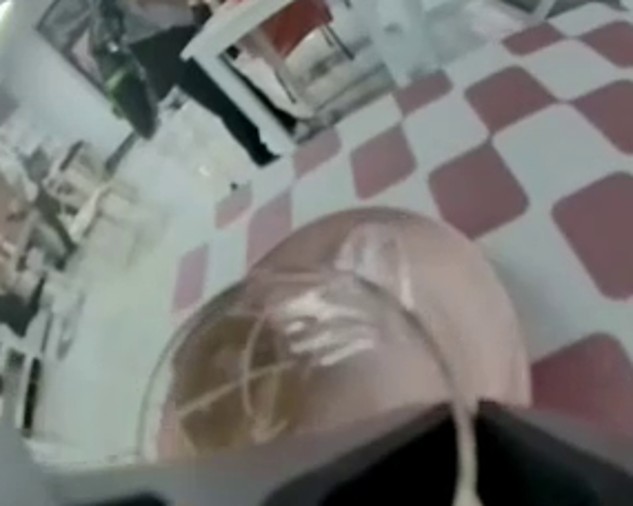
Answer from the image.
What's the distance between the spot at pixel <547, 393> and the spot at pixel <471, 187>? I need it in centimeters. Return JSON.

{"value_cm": 15.7}

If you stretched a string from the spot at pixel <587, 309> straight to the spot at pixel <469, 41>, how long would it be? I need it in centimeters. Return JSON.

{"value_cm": 144.3}

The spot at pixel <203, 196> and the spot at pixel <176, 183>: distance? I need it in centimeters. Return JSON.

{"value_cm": 71.3}

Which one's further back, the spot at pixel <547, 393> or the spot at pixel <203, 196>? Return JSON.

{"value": "spot at pixel <203, 196>"}

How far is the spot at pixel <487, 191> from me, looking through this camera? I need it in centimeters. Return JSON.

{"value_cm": 21.7}

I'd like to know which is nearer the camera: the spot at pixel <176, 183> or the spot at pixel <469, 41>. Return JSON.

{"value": "spot at pixel <469, 41>"}

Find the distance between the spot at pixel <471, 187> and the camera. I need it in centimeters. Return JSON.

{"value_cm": 22.8}

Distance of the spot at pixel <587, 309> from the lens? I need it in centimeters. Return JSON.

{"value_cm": 13.8}

